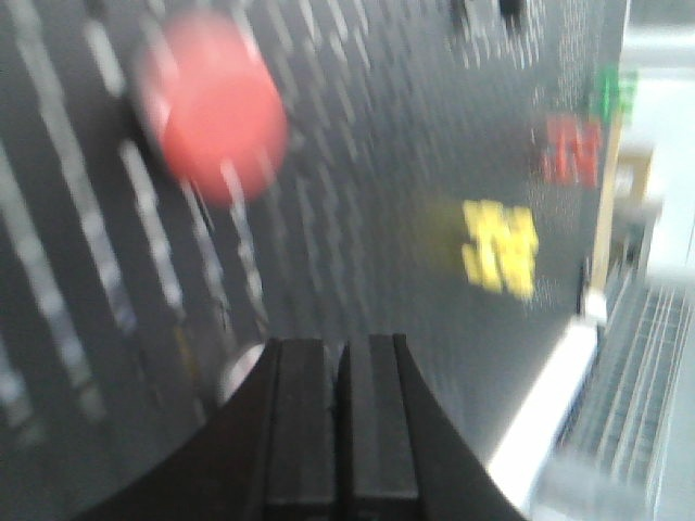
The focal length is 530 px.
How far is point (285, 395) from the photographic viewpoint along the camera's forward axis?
0.09 metres

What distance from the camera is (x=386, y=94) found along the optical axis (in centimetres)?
26.4

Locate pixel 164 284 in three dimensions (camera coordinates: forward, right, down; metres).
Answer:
(0.173, -0.055, 0.015)

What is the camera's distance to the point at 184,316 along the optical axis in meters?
0.18

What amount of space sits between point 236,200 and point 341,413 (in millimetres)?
118

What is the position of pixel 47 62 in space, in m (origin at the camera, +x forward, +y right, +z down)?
(0.140, -0.075, -0.045)

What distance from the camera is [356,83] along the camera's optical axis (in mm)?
242

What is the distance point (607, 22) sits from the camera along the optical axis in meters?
0.63

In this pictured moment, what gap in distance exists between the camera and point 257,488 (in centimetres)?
6.6

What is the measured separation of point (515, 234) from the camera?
1.049ft

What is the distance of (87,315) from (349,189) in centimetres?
13.1

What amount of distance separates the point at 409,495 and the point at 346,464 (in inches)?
0.43

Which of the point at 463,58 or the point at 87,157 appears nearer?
the point at 87,157

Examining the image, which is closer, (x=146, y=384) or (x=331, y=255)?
(x=146, y=384)

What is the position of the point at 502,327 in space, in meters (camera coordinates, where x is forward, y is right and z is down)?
(0.476, 0.148, 0.080)

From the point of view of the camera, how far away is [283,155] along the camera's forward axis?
20.9cm

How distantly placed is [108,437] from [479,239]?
0.795 feet

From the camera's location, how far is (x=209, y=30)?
17.9 cm

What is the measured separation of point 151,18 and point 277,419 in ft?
0.44

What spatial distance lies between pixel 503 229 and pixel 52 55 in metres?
0.26

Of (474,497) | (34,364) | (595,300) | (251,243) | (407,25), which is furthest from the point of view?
(595,300)

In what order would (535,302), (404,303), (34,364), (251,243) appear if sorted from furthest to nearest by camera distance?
(535,302)
(404,303)
(251,243)
(34,364)

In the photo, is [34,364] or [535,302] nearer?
[34,364]
